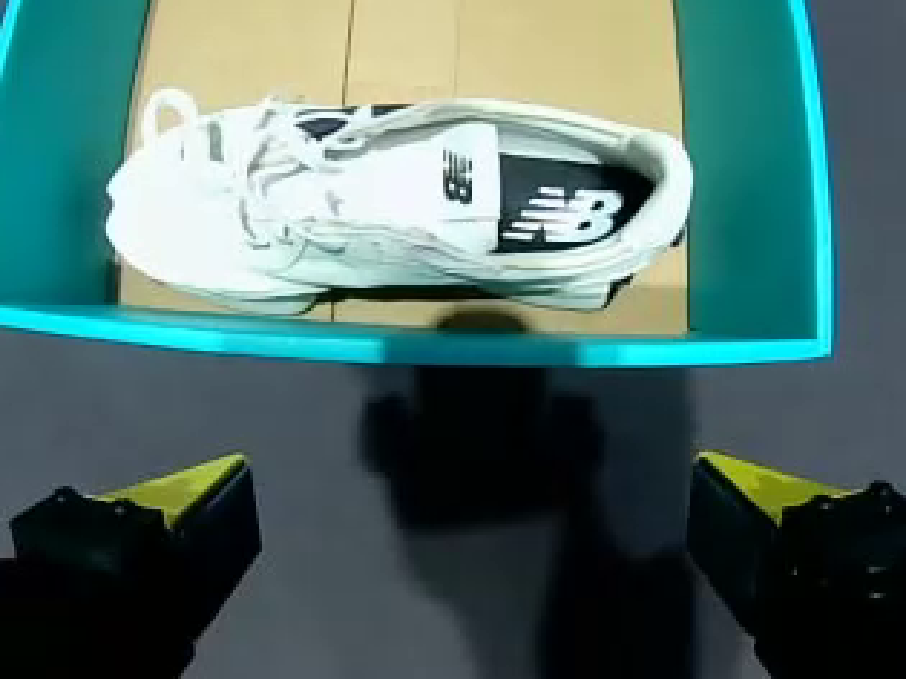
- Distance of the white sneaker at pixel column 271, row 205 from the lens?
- I'd estimate 25.6 cm.
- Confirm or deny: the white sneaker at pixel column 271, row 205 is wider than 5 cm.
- yes
